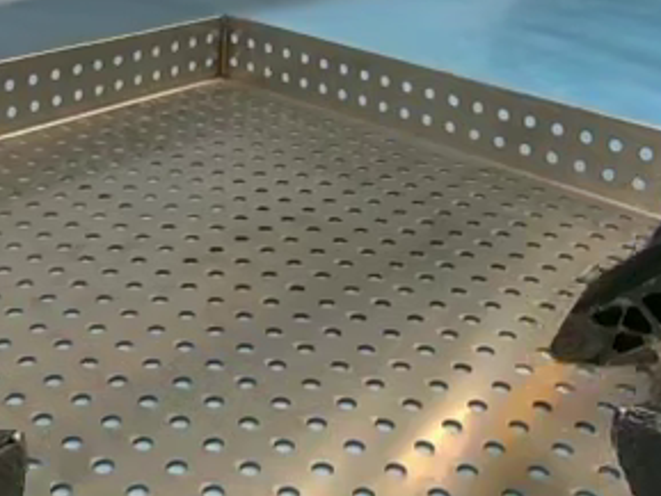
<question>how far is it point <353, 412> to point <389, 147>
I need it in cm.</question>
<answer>about 22.8cm</answer>
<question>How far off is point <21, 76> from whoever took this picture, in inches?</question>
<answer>about 17.5in</answer>
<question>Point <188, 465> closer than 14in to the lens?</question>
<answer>yes</answer>
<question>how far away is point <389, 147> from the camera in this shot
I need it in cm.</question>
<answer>about 47.9cm</answer>
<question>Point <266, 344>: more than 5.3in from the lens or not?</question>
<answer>yes</answer>
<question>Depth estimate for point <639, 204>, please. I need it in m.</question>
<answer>about 0.436m</answer>
